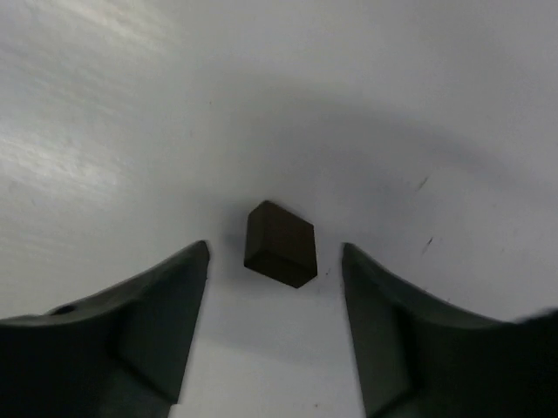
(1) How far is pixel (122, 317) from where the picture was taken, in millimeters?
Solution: Around 75 millimeters.
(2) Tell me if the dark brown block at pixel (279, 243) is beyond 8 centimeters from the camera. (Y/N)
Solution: Y
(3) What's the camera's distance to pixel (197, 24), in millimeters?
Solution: Roughly 136 millimeters from the viewpoint.
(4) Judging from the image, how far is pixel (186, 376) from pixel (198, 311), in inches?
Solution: Roughly 3.1 inches in a straight line.
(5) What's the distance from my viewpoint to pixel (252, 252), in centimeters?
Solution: 14.9 centimeters.
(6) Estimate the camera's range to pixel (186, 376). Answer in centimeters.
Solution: Roughly 19.0 centimeters.
